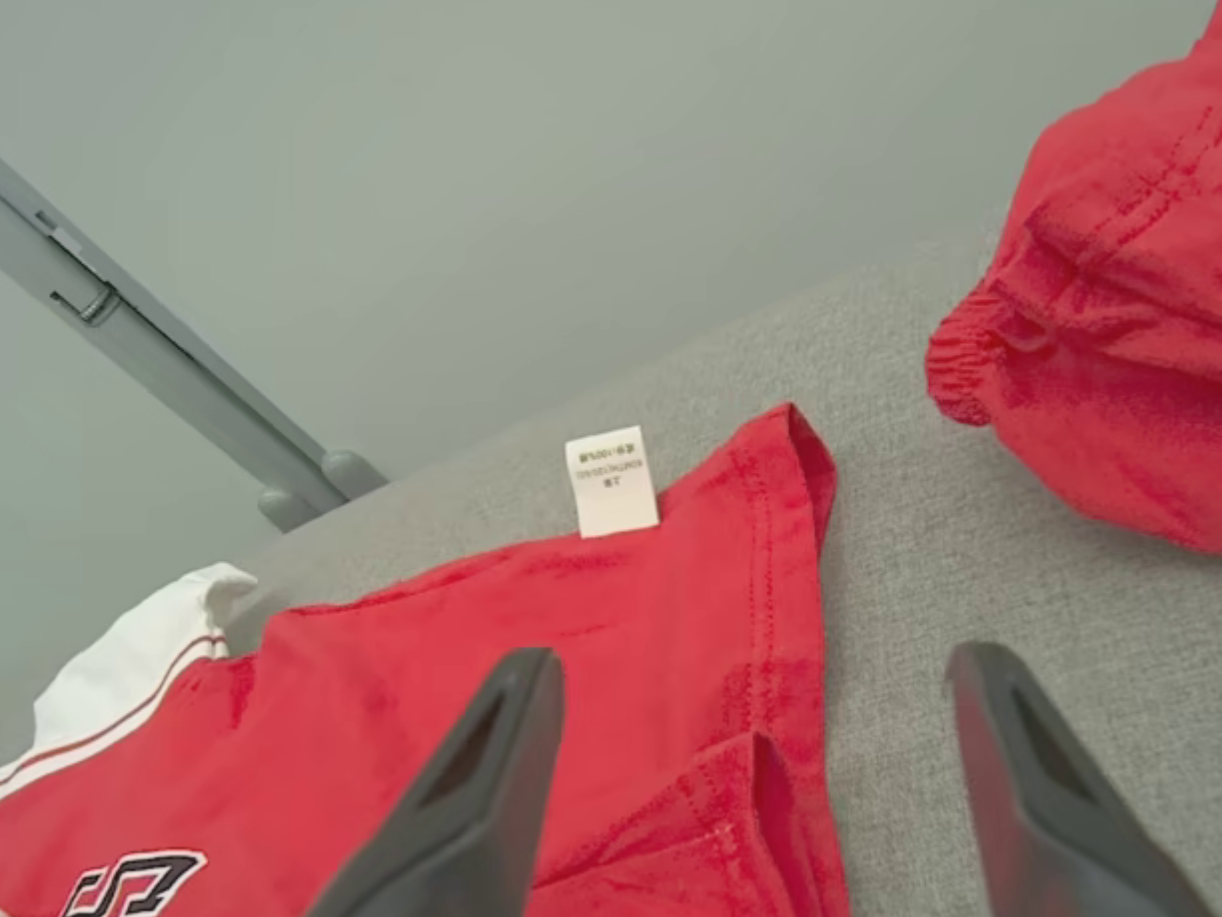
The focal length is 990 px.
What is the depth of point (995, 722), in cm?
9.2
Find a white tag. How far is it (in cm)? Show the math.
Position in the image: (610, 456)
Opposite edges: (602, 434), (621, 530)
Apparent span = √((621 - 602)² + (530 - 434)²) = 98 px
Actual span ≈ 2.9 cm
Distance = focal length × actual span / apparent span = 990 × 2.9 / 98 = 29.3 cm
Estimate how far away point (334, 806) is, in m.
0.283
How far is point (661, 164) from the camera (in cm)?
62.5
